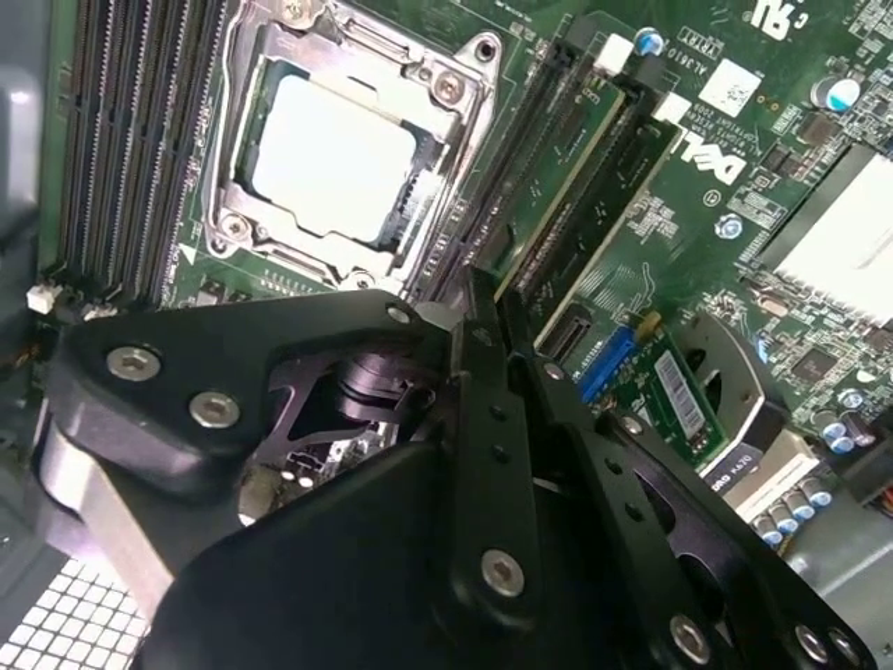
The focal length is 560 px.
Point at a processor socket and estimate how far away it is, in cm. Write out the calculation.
Position in the image: (357, 133)
Opposite edges: (233, 125), (465, 171)
Span in the image = √((465 − 233)² + (171 − 125)²) = 237 px
Real span ≈ 7.2 cm
Depth = focal length × real span ÷ span in the image = 560 × 7.2 ÷ 237 = 17.0 cm
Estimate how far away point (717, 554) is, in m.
0.10
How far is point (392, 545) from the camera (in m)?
0.07
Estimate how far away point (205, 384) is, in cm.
7.6
